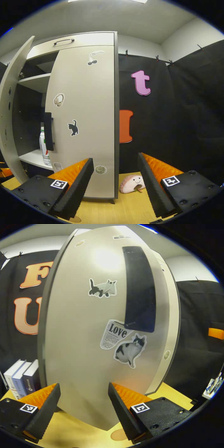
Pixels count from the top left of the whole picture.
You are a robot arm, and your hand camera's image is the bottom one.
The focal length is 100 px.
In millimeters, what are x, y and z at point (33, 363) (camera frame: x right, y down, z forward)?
(-307, 130, 295)

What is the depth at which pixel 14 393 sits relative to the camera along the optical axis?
6.72 inches

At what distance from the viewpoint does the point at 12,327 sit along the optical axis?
43.4 cm

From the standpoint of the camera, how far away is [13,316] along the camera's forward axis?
1.396 ft

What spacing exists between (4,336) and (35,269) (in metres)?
0.66

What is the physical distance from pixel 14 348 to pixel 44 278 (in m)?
0.65

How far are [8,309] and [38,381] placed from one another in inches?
25.71

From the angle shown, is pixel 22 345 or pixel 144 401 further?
pixel 22 345

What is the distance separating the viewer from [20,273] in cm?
37.7

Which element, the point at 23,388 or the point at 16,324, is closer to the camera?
the point at 23,388

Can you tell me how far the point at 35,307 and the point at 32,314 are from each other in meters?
0.07

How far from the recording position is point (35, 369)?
0.840ft

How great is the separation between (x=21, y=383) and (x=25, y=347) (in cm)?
45.5

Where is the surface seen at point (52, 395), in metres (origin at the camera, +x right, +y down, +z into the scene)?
(-0.068, 0.087, 0.086)

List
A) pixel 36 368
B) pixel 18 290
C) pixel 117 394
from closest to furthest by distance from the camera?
1. pixel 117 394
2. pixel 36 368
3. pixel 18 290

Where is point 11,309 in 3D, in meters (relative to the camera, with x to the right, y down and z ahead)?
(-0.688, -0.229, 0.411)

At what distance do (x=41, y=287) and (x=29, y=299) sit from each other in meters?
0.13

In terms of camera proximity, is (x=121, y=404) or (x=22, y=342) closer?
(x=121, y=404)

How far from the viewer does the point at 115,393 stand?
113 millimetres

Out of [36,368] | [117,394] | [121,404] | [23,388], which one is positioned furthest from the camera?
[36,368]

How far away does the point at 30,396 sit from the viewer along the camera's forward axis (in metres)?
0.07

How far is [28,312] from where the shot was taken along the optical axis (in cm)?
47.0

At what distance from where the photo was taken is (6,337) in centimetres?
42.0
